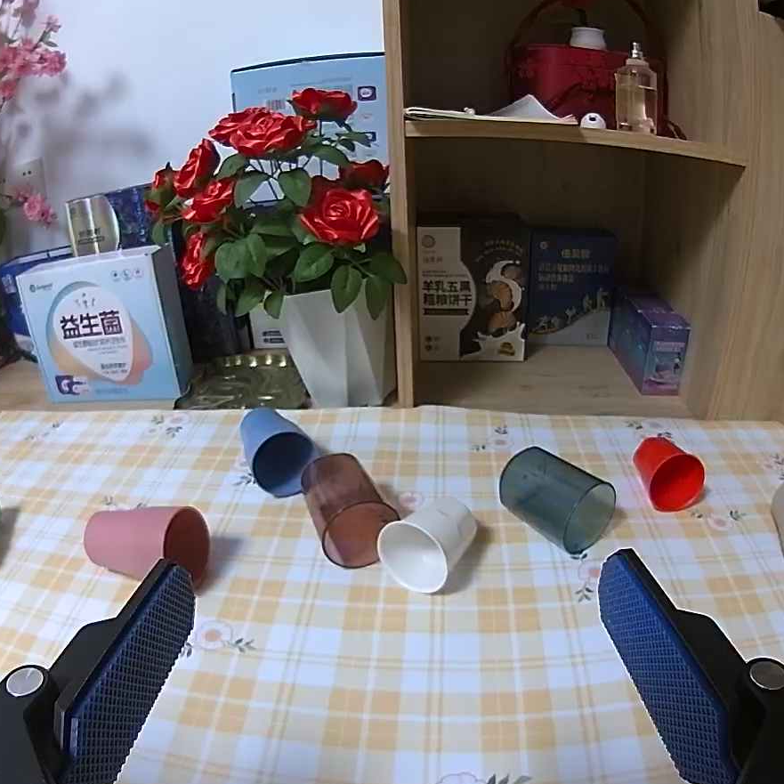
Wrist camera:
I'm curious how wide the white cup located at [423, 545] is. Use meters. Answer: approx. 0.058 m
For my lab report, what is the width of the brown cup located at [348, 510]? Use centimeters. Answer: approx. 6.3 cm
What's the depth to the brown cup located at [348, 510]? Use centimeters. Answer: approx. 43.4 cm
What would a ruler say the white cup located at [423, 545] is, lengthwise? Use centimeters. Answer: approx. 8.3 cm
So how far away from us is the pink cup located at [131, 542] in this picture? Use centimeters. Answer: approx. 41.3 cm
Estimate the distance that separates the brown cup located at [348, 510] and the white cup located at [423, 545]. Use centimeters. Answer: approx. 6.8 cm
